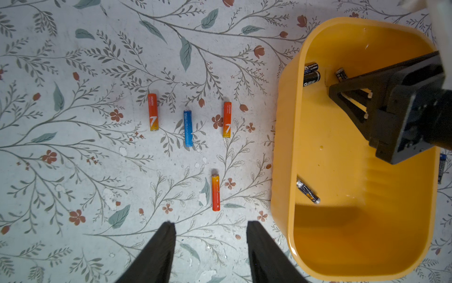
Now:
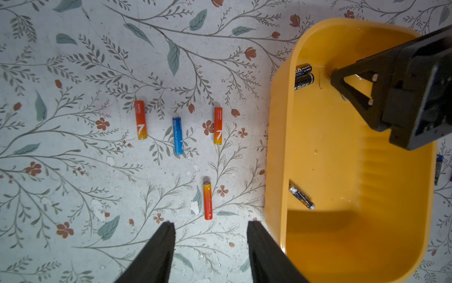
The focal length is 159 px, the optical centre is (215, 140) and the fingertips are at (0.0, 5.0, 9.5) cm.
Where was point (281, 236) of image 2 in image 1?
[288, 229]
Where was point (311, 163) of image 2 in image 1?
[317, 158]
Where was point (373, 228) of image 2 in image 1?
[377, 223]
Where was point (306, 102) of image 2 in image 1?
[313, 99]
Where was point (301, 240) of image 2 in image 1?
[307, 234]
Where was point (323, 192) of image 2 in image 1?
[328, 187]
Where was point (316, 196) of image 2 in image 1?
[322, 191]
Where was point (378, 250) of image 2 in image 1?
[382, 245]
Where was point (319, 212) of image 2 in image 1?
[325, 207]
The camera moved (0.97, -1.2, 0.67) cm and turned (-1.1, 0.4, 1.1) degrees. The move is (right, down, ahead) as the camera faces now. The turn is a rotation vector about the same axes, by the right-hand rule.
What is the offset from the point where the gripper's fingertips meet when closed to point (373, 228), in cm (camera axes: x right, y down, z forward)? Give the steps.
Same point in image 1: (377, 223)
Lens distortion: small
Corrected for the turn = (377, 223) rotated by (1.1, -0.4, -1.1) degrees = (375, 216)
Parallax in y = 216 - 228 = -12 px
Pixels from centre = 216 - 140 = 76 px
Depth = (focal length * move down - pixels from centre * move ahead) / parallax = (159 * (-1.2) - 76 * 0.67) / (-12) = (-190.8 - 50.92) / (-12) = -241.72 / (-12) = 20.1 cm
Right of the camera ~ 20.1 cm
Down from the camera ~ 10.4 cm
From the fingertips = (right, down, depth) - fingertips = (20.1, 10.4, 20.1) - (0.0, 5.0, 9.5) = (20.1, 5.4, 10.6) cm
Between the fingers? no
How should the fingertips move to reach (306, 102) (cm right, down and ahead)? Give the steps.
Same point in image 1: (313, 99)
Lens distortion: small
Corrected for the turn = (313, 99) rotated by (1.1, -0.4, -1.1) degrees = (311, 94)
Parallax in y = 94 - 102 = -8 px, too small to triangulate
Estimated depth ~ 21.0 cm
Right of the camera ~ 12.1 cm
Down from the camera ~ -4.7 cm
From the fingertips = (right, down, depth) - fingertips = (12.1, -4.7, 21.0) - (0.0, 5.0, 9.5) = (12.1, -9.7, 11.5) cm
Between the fingers? no
